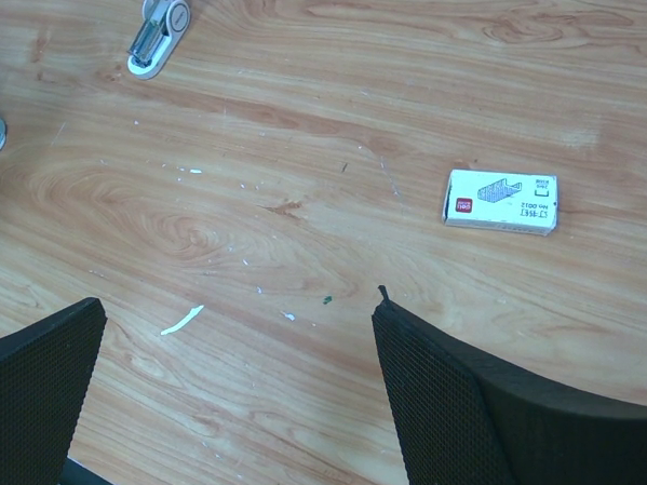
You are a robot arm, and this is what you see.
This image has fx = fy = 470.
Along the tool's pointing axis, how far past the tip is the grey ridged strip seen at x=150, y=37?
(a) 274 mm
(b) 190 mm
a
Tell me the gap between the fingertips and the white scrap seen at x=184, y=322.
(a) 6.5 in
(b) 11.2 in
a
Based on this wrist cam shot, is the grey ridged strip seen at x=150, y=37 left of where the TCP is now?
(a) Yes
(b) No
a
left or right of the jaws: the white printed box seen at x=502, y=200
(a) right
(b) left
a
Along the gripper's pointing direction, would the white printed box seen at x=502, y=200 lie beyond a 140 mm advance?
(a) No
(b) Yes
a
